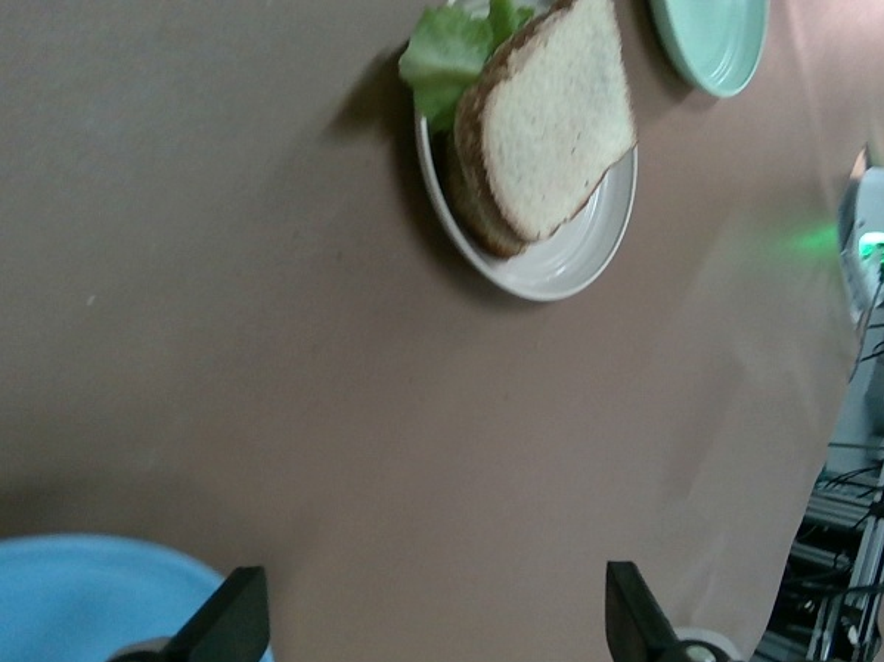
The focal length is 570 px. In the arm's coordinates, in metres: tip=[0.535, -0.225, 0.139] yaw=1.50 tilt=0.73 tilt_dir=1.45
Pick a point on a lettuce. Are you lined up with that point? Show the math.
Lettuce: pixel (453, 43)
Going straight down, the gripper lands at: (250, 464)
Offset right in the picture ≈ 0.097 m
Offset up in the picture ≈ 0.204 m
Picture right, in the arm's axes = (cos(yaw), sin(yaw)) = (cos(1.50), sin(1.50)) = (0.071, 0.997)
Picture up, in the arm's axes = (-sin(yaw), cos(yaw)) = (-0.997, 0.071)
Move = offset right · picture right + offset up · picture up = 0.097 · (0.071, 0.997) + 0.204 · (-0.997, 0.071) = (-0.197, 0.111) m
Goal = tip + move = (0.535, -0.225) + (-0.197, 0.111) = (0.338, -0.114) m
Distance to move = √((-0.197)² + 0.111²) = 0.226 m
Lined up (within 0.02 m)? 0.226 ≥ 0.02, so no
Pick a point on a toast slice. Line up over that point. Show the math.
Toast slice: pixel (542, 126)
Going straight down, the gripper lands at: (250, 464)
Offset right in the picture ≈ 0.148 m
Offset up in the picture ≈ 0.171 m
Picture right, in the arm's axes = (cos(yaw), sin(yaw)) = (cos(1.50), sin(1.50)) = (0.071, 0.997)
Picture up, in the arm's axes = (-sin(yaw), cos(yaw)) = (-0.997, 0.071)
Move = offset right · picture right + offset up · picture up = 0.148 · (0.071, 0.997) + 0.171 · (-0.997, 0.071) = (-0.160, 0.160) m
Goal = tip + move = (0.535, -0.225) + (-0.160, 0.160) = (0.375, -0.065) m
Distance to move = √((-0.160)² + 0.160²) = 0.226 m
Lined up to begin with (within 0.02 m)? 0.226 ≥ 0.02, so no
